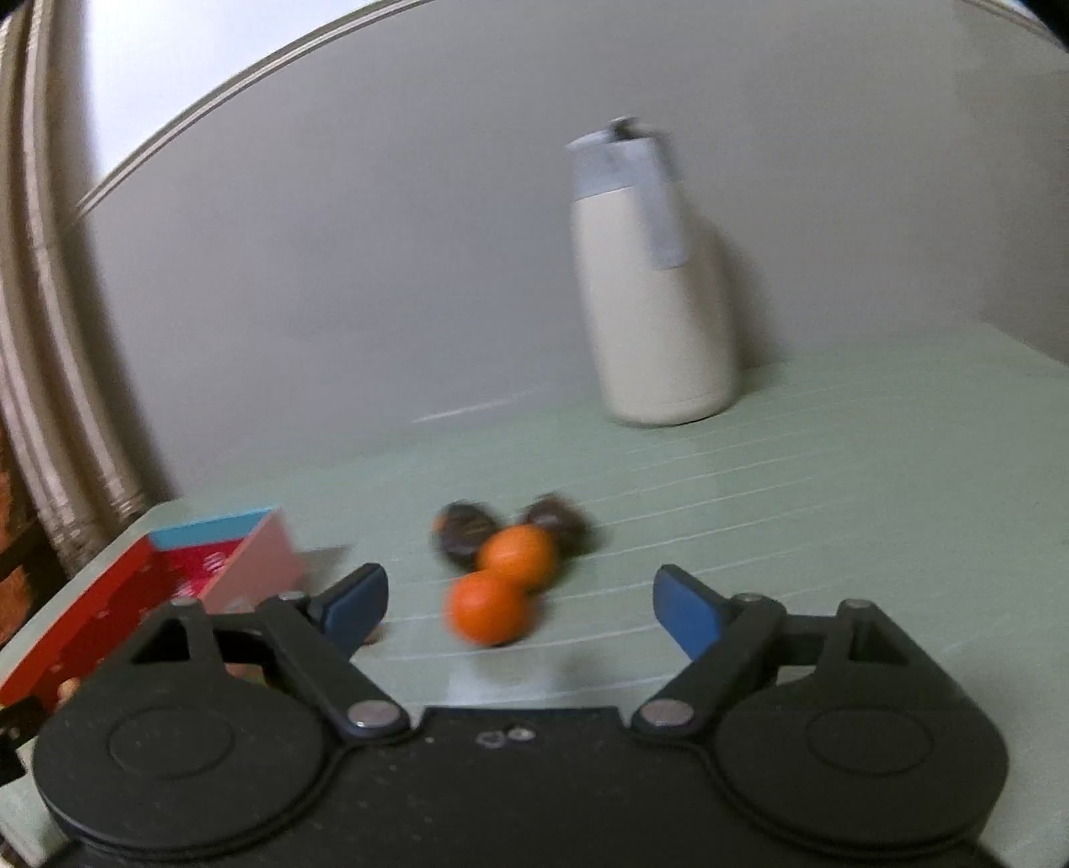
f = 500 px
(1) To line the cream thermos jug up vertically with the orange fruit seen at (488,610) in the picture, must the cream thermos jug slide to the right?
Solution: No.
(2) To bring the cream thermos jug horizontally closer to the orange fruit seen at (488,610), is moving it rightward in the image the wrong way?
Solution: Yes.
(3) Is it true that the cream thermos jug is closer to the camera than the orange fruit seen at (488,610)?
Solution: No.
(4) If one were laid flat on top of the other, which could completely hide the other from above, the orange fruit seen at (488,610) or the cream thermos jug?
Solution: The cream thermos jug.
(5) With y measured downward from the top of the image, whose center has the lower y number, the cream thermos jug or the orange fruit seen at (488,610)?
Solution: The cream thermos jug.
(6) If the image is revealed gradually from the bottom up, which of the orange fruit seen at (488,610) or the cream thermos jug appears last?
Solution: The cream thermos jug.
